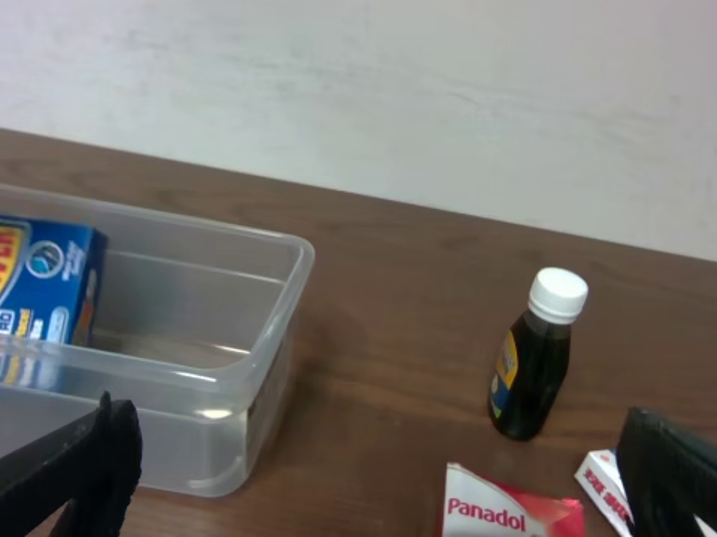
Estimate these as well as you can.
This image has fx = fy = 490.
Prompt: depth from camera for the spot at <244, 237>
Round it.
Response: approximately 12 inches

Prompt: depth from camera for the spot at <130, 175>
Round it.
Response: approximately 24 inches

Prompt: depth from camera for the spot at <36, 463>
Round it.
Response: approximately 3 inches

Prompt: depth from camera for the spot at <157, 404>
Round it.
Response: approximately 9 inches

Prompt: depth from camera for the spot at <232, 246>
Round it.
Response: approximately 12 inches

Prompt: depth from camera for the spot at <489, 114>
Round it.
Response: approximately 21 inches

